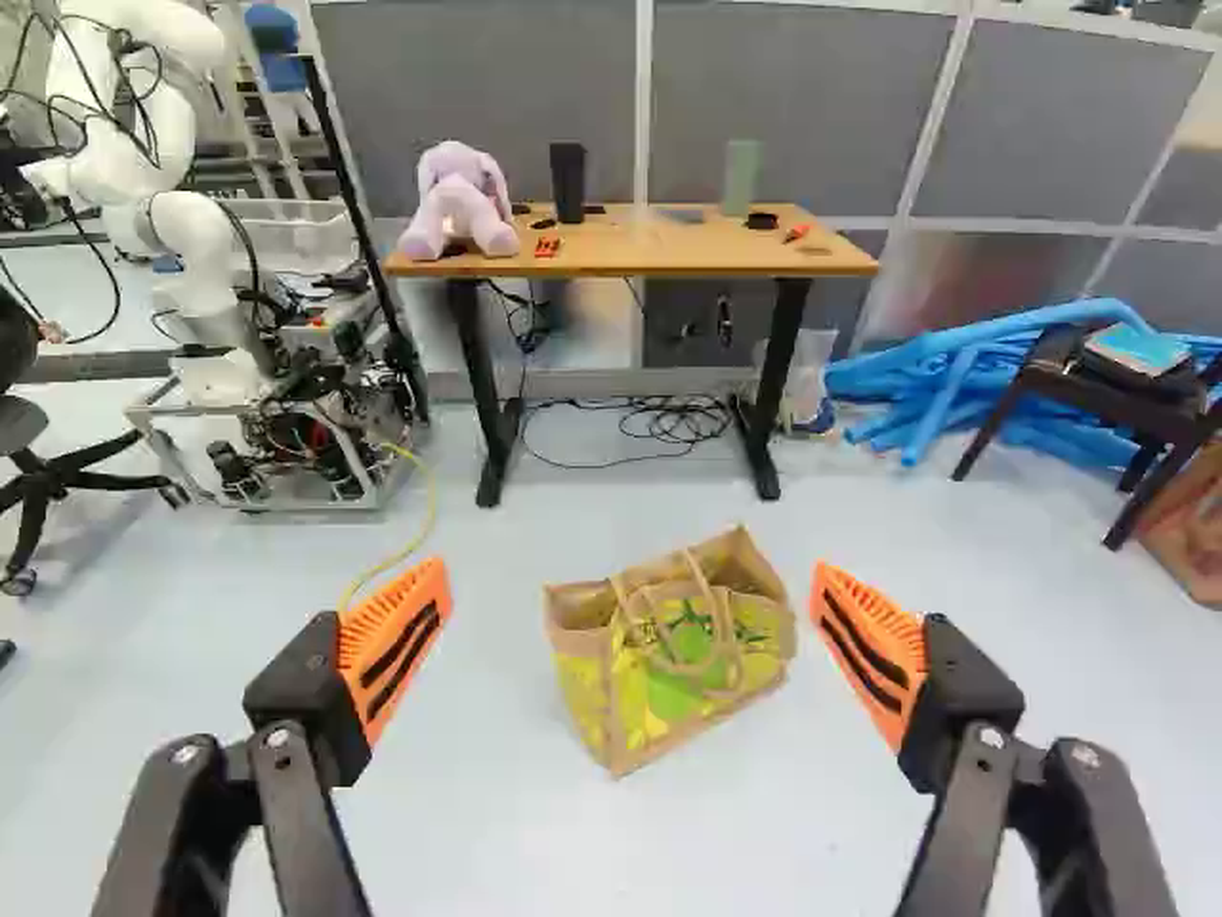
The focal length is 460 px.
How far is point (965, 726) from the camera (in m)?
0.111
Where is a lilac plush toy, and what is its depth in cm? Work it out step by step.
Position in the image: (461, 205)
Edge pixels: (450, 140), (456, 243)
Apparent size = √((456 − 450)² + (243 − 140)²) = 103 px
True size ≈ 22.8 cm
Depth = focal length × true size / apparent size = 460 × 22.8 / 103 = 101.8 cm
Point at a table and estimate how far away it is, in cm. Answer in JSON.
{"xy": [661, 245], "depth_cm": 106.2}
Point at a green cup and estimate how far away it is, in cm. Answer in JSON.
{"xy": [741, 178], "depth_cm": 123.0}
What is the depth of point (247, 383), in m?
1.070
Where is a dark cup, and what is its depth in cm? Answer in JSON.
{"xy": [568, 182], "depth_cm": 109.8}
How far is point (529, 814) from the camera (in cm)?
82.8
